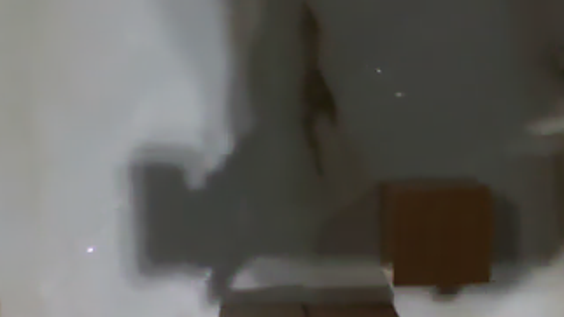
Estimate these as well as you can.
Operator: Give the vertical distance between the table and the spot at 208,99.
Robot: It's 0 mm up.
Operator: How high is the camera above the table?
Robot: The camera is at 273 mm.
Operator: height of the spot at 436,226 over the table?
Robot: It's 29 mm up.
